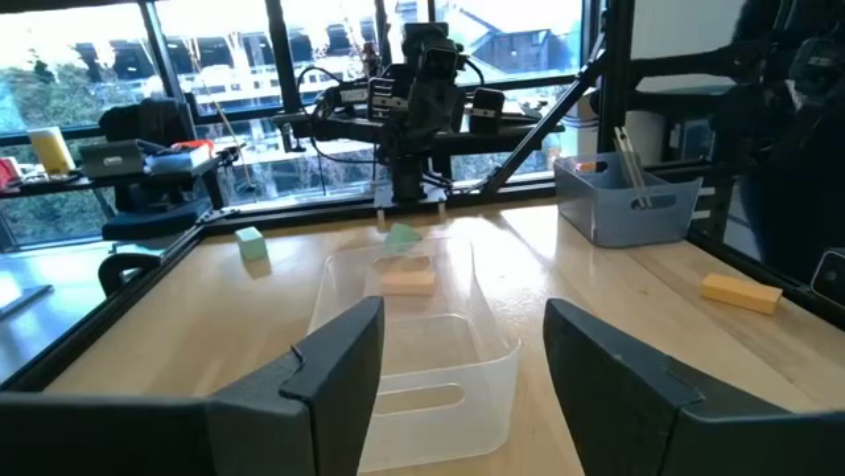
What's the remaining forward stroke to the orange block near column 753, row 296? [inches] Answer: 10.4 inches.
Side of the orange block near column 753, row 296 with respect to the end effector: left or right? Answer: Right.
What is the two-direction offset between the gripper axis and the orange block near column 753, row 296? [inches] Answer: Right by 11.8 inches, then down by 5.1 inches.
